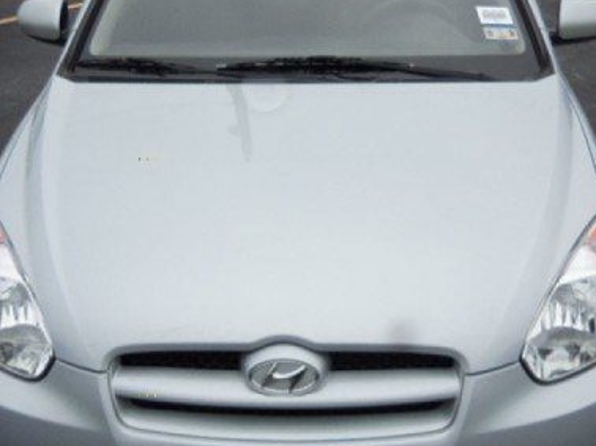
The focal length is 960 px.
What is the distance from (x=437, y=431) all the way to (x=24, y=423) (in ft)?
3.01

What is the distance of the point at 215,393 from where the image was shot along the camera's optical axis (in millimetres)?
2046

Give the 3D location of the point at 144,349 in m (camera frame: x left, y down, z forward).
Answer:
(0.33, 0.27, 2.09)

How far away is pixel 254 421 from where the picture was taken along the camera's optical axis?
2054mm

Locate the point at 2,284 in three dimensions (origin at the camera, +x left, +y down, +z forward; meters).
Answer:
(0.71, 0.15, 2.31)

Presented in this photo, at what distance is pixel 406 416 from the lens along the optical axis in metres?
2.06

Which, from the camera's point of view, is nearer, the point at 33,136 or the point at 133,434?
the point at 133,434

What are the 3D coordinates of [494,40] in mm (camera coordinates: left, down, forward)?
(-643, -598, 3113)

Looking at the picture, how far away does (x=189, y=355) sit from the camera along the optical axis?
211 centimetres

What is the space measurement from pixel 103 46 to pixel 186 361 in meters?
1.42

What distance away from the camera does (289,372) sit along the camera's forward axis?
6.70 ft

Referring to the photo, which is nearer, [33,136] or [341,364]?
[341,364]

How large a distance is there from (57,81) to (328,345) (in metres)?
1.49

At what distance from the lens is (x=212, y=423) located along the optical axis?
206 cm

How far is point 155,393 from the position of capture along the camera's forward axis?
6.78ft

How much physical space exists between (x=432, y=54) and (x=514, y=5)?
404 mm

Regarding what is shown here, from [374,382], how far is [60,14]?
2.14 metres

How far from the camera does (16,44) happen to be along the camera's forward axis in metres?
7.57

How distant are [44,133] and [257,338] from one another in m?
1.12

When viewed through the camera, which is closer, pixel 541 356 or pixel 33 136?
pixel 541 356

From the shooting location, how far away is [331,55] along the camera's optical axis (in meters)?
3.05
